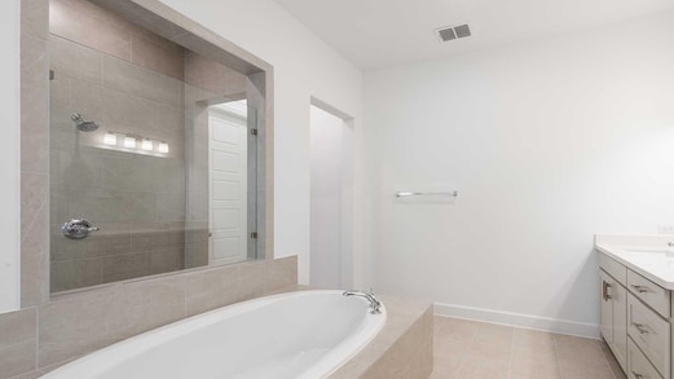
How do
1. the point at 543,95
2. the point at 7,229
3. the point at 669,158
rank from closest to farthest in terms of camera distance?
the point at 7,229 → the point at 669,158 → the point at 543,95

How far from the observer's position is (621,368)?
1.74 meters

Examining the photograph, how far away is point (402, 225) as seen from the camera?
3.08 m

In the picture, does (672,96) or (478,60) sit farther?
(478,60)

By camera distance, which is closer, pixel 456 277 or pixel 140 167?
pixel 140 167

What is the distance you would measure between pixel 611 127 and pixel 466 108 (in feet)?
3.55

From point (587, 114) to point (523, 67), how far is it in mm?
625

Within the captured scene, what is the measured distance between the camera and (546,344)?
2.18 m

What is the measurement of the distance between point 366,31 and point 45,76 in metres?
2.05

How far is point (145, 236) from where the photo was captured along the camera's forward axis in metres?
2.03

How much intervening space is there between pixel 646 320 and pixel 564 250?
111cm

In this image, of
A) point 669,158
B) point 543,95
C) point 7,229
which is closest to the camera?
point 7,229

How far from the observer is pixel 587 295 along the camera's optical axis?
2294mm

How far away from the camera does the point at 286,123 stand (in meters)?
2.35

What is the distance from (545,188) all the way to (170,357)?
269 cm

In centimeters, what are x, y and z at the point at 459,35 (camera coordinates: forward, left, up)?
(259, -99, 122)

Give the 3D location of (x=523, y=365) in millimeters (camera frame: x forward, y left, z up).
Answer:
(1922, -1190, -1120)

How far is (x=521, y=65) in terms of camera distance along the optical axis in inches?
103

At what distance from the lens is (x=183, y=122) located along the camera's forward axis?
235 centimetres

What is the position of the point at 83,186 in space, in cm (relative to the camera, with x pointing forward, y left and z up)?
(173, 123, 1)

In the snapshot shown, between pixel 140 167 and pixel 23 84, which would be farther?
pixel 140 167

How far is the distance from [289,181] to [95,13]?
1508 mm

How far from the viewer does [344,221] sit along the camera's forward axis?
10.4 ft
